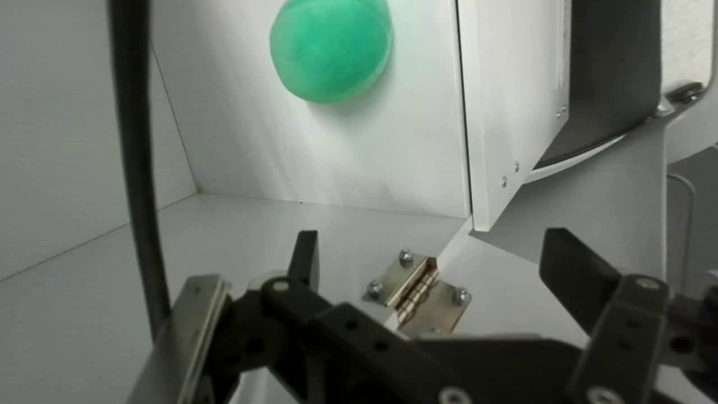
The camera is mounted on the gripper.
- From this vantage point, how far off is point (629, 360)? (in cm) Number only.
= 8.0
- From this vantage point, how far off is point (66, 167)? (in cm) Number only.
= 30.8
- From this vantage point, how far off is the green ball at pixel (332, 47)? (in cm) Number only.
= 19.9
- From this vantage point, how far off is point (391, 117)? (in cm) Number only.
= 25.2
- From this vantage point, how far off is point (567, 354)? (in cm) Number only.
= 9.0
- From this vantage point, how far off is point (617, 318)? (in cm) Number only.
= 9.3
